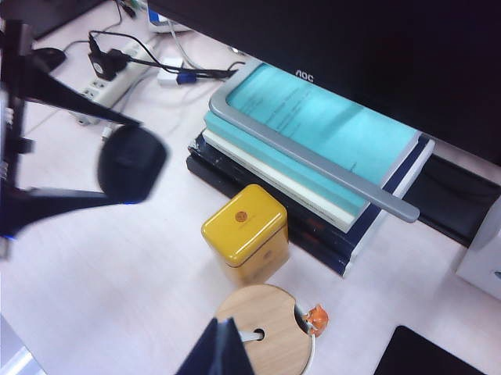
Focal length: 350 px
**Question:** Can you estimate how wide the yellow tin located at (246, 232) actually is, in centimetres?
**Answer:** 8.6

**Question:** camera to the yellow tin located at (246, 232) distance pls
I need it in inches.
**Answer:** 14.4

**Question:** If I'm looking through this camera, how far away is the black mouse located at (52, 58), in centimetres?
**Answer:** 74.0

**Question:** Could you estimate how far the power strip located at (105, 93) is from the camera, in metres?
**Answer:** 0.644

